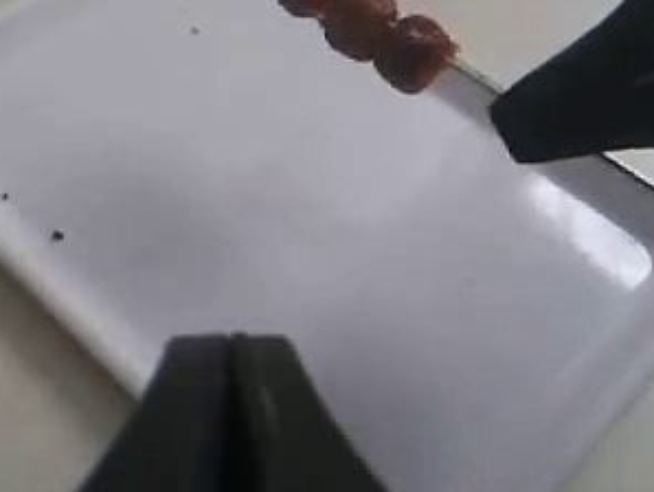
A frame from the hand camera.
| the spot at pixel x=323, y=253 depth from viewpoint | 375 millimetres |
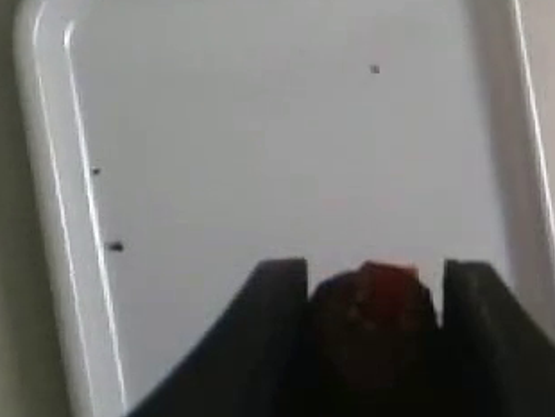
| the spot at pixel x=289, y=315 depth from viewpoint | 103 millimetres |
